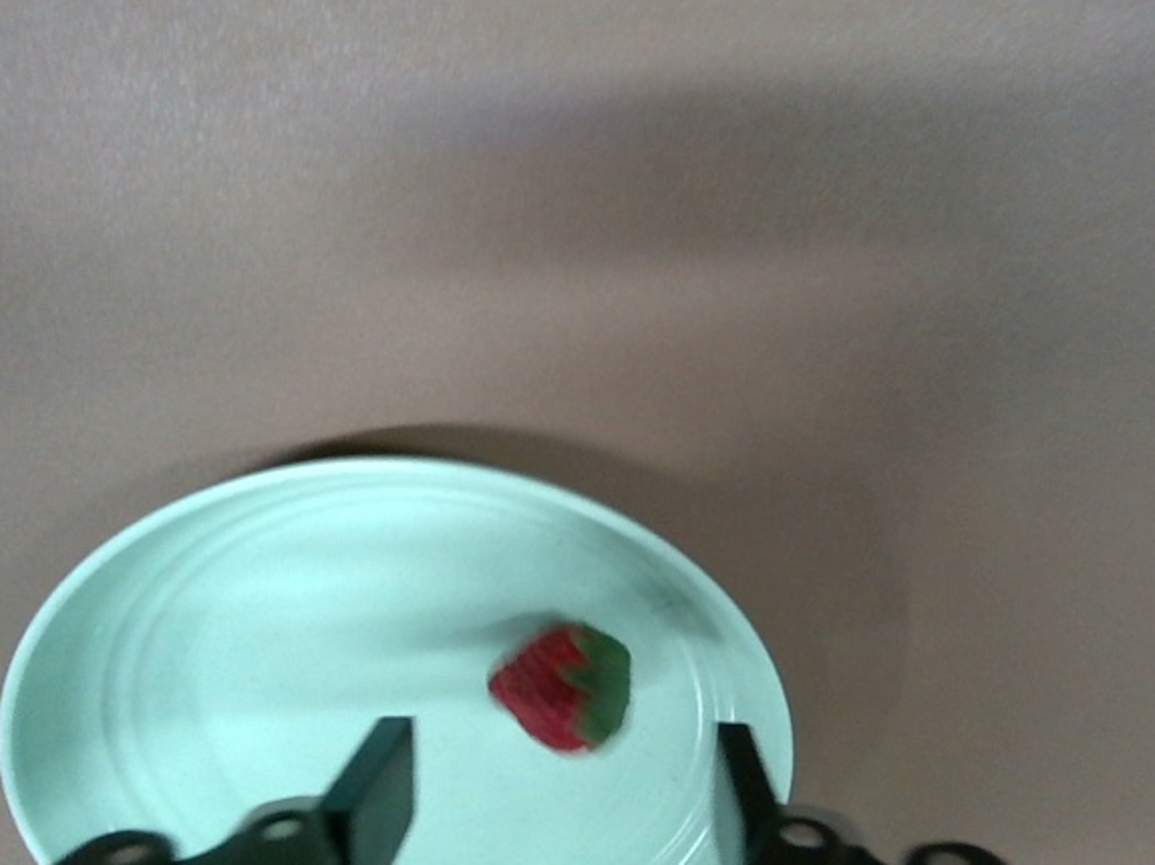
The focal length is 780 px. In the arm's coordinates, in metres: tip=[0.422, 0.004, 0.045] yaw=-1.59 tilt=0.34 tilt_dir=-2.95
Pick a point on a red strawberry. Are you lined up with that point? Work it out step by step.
Red strawberry: at (562, 684)
Where the gripper would land: (560, 701)
Error right in the image: about 0.000 m
Error up in the image: about 0.003 m
Image right, in the arm's axes = (cos(yaw), sin(yaw)) = (cos(-1.59), sin(-1.59)) = (-0.019, -1.000)
Image up, in the arm's axes = (-sin(yaw), cos(yaw)) = (1.000, -0.019)
Move = error right * image right + error up * image up = 0.000 * (-0.019, -1.000) + 0.003 * (1.000, -0.019) = (0.003, 0.000) m
Target = tip + move = (0.422, 0.004) + (0.003, 0.000) = (0.425, 0.004) m
Length of the move = sqrt(0.003^2 + 0.000^2) = 0.003 m
Lined up (within 0.02 m)? 0.003 < 0.02, so yes
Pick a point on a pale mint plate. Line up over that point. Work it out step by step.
Pale mint plate: at (200, 674)
Where the gripper would land: (560, 701)
Error right in the image: about -0.096 m
Error up in the image: about -0.003 m
Image right, in the arm's axes = (cos(yaw), sin(yaw)) = (cos(-1.59), sin(-1.59)) = (-0.019, -1.000)
Image up, in the arm's axes = (-sin(yaw), cos(yaw)) = (1.000, -0.019)
Move = error right * image right + error up * image up = -0.096 * (-0.019, -1.000) + (-0.003) * (1.000, -0.019) = (-0.001, 0.096) m
Target = tip + move = (0.422, 0.004) + (-0.001, 0.096) = (0.421, 0.100) m
Length of the move = sqrt((-0.001)^2 + 0.096^2) = 0.096 m
Lined up already (within 0.02 m)? 0.096 >= 0.02, so no
